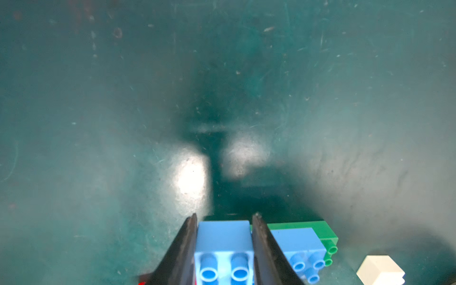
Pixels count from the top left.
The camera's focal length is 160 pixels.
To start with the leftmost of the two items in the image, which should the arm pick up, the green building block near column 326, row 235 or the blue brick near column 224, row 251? the blue brick
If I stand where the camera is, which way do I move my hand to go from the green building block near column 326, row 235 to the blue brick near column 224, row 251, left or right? left
